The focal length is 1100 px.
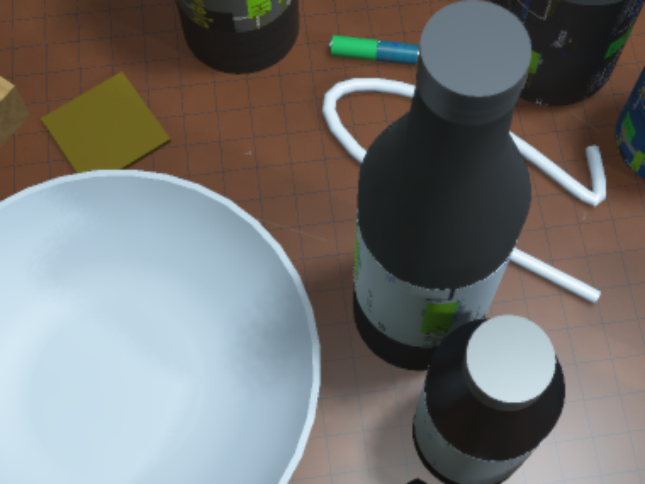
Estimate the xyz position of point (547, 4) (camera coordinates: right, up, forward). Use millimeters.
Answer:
(96, 101, 459)

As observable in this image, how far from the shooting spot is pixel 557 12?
46.1 cm

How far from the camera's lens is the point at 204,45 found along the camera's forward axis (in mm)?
532

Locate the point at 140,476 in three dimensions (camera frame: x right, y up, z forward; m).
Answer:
(-0.077, -0.099, 0.477)

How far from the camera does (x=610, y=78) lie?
0.547 m

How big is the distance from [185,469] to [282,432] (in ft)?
0.159

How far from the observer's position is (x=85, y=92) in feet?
1.784

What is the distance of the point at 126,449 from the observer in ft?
1.580

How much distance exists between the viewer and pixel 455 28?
293mm

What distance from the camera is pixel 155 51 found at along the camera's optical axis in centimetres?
55.6

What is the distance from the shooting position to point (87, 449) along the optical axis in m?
0.482
